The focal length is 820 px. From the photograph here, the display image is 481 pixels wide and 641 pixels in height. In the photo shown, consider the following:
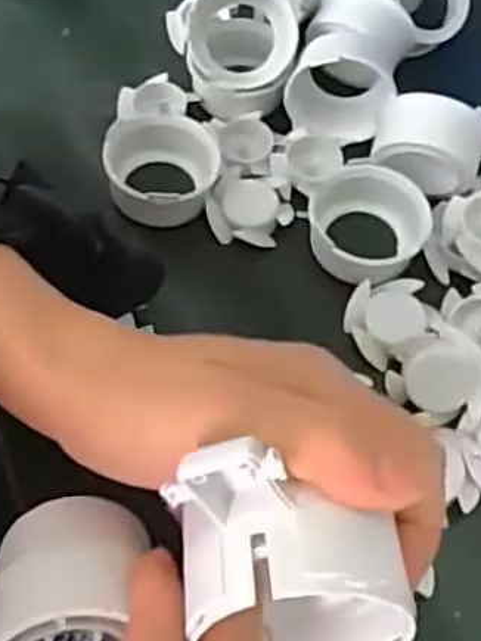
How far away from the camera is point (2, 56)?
1.454 feet

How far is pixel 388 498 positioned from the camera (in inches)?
8.49

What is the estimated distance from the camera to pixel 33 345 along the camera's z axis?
241 millimetres

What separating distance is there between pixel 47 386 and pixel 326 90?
0.254 meters

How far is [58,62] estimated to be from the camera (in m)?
0.433

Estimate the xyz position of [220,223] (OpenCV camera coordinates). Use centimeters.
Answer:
(-0.9, -4.7, 38.4)

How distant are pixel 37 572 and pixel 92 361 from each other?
63 mm

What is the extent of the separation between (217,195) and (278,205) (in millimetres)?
29

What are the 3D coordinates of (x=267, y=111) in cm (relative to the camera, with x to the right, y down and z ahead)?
(1.4, -10.7, 41.1)

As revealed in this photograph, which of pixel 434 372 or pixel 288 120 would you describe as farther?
pixel 288 120

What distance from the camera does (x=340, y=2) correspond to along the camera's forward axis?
39.8 cm

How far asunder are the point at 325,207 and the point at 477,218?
0.071 meters

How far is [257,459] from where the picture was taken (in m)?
0.198

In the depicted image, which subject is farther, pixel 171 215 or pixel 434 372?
pixel 171 215

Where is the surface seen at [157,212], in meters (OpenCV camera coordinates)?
(-0.039, -0.052, 0.386)

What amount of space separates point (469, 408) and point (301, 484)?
5.88 inches

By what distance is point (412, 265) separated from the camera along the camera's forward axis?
374 millimetres

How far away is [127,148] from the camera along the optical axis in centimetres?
39.5

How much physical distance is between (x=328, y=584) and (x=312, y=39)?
280mm

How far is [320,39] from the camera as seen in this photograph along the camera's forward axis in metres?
0.392
